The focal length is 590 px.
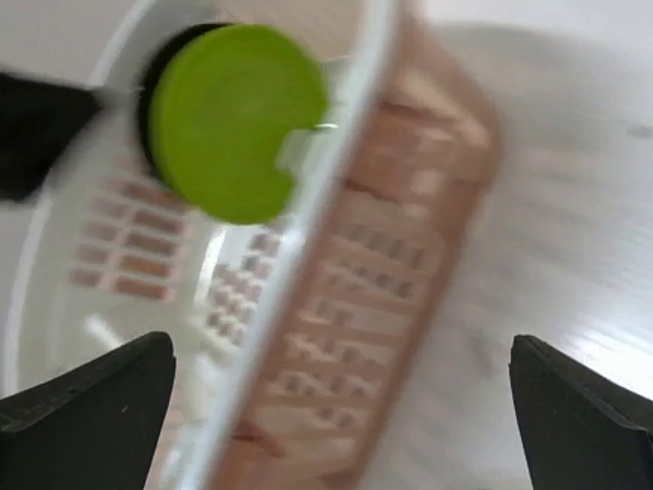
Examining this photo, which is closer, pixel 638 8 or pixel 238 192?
pixel 638 8

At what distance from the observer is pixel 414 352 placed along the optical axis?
403 millimetres

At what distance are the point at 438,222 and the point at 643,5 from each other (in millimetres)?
187

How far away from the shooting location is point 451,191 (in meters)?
0.365

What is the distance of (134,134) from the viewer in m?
0.455

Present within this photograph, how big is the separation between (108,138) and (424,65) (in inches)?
12.51

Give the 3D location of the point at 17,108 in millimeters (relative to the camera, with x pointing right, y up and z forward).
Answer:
(-150, 66, 295)

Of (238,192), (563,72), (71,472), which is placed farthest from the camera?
(238,192)

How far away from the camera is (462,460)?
36.1cm

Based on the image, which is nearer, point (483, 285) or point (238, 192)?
point (483, 285)

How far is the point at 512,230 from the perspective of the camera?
0.380 metres

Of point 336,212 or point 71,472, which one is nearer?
point 71,472

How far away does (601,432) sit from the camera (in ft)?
0.290

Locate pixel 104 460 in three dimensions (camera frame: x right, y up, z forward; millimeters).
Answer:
(-42, -41, 111)

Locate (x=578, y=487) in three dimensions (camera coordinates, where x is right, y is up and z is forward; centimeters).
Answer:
(4.4, -4.2, 9.8)

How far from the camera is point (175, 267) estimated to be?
582mm

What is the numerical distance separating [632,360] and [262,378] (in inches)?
7.85

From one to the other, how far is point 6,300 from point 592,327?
69.1 centimetres

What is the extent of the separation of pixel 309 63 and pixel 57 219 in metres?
0.248

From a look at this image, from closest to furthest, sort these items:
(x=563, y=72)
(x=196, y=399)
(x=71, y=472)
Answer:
(x=71, y=472) → (x=563, y=72) → (x=196, y=399)

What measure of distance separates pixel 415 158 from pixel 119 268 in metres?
0.333

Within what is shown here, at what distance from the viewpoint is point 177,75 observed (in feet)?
1.355

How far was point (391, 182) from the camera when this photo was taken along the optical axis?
276 mm
